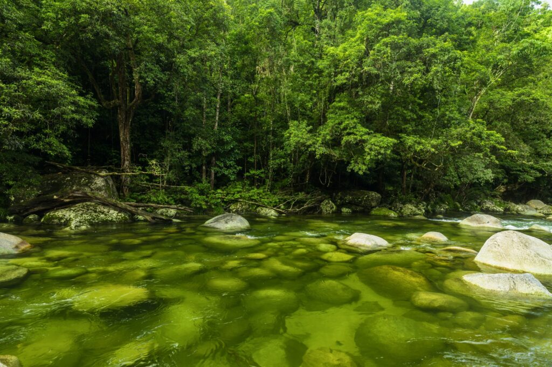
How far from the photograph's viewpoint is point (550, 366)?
84.5 inches

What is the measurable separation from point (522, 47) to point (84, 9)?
2087 cm

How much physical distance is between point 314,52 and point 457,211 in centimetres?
1506

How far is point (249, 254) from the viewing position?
5586mm

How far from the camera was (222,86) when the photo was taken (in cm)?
1427

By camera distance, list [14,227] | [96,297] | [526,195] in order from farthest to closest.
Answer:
[526,195] → [14,227] → [96,297]

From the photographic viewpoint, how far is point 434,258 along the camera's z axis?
5566 mm

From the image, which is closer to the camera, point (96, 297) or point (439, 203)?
point (96, 297)

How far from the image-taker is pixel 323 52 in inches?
552

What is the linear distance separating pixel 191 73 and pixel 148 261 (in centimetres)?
897

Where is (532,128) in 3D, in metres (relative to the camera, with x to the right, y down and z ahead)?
(18.86, -4.02, 18.42)

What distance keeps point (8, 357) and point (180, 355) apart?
1.32 metres

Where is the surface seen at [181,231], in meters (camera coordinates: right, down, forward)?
(-2.96, 1.52, 7.89)

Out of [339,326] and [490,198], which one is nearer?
[339,326]

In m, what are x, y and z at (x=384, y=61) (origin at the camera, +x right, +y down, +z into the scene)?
(4.99, -5.64, 11.59)

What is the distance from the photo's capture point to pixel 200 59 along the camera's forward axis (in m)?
11.7

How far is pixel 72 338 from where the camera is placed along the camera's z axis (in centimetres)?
246

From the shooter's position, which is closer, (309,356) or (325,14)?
(309,356)

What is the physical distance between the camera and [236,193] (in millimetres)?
13852

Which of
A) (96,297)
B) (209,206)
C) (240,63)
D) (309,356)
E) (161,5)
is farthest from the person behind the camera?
(240,63)

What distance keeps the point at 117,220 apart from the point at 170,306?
739cm

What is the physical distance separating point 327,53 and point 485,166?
1451 cm

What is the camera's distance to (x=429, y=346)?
2.44 meters
